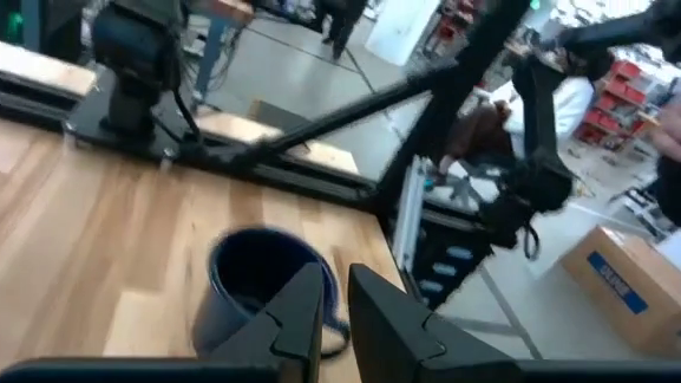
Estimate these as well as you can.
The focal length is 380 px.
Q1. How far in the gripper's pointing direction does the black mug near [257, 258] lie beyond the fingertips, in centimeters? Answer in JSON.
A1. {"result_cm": 20.3}

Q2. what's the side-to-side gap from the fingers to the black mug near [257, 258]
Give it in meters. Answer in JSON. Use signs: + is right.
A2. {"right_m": -0.052}

